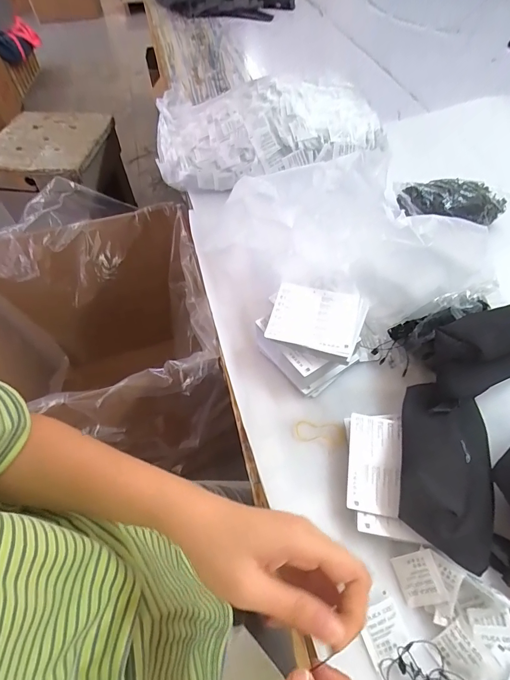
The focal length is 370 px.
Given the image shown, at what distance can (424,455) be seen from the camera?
372 millimetres

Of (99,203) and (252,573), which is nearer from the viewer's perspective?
(252,573)

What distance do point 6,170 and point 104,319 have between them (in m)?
0.71

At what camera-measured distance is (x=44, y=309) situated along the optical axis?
115.0cm

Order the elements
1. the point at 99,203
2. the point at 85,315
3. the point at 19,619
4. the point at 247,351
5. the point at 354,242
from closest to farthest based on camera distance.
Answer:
the point at 19,619
the point at 354,242
the point at 247,351
the point at 99,203
the point at 85,315

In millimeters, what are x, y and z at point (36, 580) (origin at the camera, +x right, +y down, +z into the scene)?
(-131, 144, 225)

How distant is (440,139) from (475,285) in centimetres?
45.5

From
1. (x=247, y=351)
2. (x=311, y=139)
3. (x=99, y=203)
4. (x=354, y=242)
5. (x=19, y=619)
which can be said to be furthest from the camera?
(x=99, y=203)

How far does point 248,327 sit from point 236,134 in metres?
0.39

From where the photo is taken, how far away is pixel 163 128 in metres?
0.80

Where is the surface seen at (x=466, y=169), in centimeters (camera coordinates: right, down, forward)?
(41.1, -33.1, 72.7)

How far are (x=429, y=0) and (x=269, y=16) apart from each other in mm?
545

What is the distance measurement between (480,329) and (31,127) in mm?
1810

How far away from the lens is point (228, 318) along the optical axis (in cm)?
54.4

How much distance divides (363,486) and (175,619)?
204 millimetres

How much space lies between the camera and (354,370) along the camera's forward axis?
1.593 ft

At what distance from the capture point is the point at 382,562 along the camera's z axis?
0.36 m

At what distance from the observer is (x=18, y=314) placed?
90.8cm

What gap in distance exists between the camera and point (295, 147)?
2.166 ft

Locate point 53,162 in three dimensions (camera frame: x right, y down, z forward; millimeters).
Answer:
(-717, -632, 1334)

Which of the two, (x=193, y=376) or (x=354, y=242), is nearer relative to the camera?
(x=354, y=242)

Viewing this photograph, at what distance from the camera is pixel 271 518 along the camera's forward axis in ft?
0.79

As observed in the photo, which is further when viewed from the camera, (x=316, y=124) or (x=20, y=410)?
(x=316, y=124)
